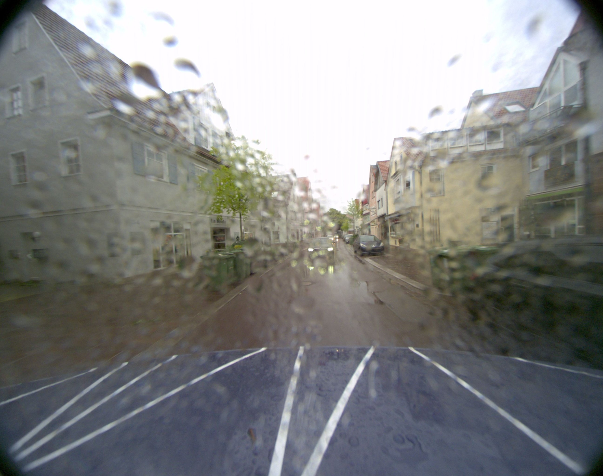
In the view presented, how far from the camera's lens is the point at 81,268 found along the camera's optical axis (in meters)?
8.33

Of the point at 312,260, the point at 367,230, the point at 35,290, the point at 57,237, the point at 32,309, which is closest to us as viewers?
the point at 32,309

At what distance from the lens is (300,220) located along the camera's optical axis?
37.2 m

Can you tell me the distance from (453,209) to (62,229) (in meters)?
21.2

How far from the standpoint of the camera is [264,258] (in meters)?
11.2

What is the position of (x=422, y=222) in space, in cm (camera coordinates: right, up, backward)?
(856, 126, -1518)

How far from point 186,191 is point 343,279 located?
891 cm

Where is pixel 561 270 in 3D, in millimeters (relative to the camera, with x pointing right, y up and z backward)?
(2640, -304, -2159)

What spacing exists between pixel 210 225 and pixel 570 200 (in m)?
19.7

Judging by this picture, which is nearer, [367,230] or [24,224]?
[24,224]

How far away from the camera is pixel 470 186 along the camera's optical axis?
1454 cm

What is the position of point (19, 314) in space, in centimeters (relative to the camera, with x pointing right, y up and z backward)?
(-681, -179, -510)

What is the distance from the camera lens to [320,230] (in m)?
62.4

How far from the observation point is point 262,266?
10.0m

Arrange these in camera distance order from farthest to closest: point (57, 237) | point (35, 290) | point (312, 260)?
point (312, 260) > point (57, 237) > point (35, 290)

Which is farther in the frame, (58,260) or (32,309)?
(58,260)

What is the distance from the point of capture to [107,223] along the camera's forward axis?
786 cm

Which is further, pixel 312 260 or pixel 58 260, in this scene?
pixel 312 260

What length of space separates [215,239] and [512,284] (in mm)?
17021

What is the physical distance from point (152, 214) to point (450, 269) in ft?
35.7

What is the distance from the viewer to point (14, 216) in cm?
912

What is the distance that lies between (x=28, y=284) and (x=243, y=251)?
9.75 m

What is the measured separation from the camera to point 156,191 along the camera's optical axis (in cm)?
920
